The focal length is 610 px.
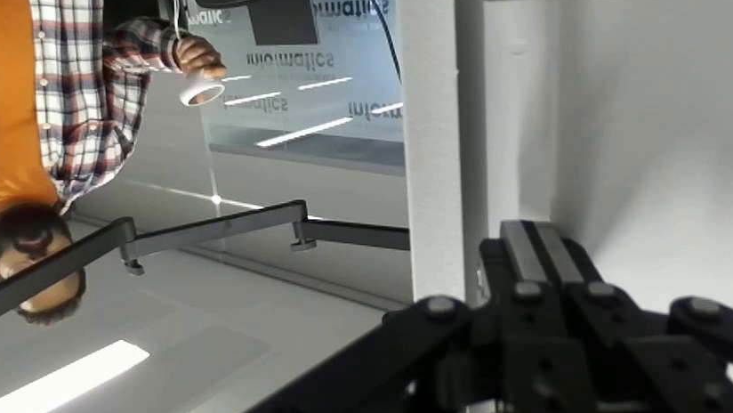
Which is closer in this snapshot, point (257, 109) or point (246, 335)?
point (246, 335)

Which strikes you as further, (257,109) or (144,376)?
(257,109)

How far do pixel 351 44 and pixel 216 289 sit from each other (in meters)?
1.76

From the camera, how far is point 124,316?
10.709ft

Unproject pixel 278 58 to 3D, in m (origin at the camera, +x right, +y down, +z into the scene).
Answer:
(-0.574, -0.983, 4.051)

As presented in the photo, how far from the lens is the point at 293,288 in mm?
4208

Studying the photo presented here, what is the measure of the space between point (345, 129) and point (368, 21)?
2.450 feet

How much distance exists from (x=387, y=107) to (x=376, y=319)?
4.246 ft

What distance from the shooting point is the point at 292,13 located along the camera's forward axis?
3561mm

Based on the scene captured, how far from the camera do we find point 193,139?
496.2 cm

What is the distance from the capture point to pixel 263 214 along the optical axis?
34.08 inches

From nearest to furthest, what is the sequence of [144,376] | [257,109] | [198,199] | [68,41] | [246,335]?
[68,41] < [144,376] < [246,335] < [257,109] < [198,199]

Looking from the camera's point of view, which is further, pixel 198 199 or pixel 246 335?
pixel 198 199

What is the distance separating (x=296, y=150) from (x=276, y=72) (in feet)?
1.81

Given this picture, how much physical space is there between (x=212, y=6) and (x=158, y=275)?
2.10 metres

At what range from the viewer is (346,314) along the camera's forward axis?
12.276 feet

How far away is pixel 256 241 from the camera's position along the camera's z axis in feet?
15.44

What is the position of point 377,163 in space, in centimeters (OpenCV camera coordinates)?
(7.7, -27.8, 390.7)

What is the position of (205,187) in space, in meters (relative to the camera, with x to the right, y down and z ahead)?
(-1.284, -0.158, 5.008)

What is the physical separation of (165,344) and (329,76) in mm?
1888

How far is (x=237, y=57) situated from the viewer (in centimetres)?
430.3

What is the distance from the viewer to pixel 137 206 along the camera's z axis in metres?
5.74

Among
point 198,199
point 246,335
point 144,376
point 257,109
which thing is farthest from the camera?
point 198,199
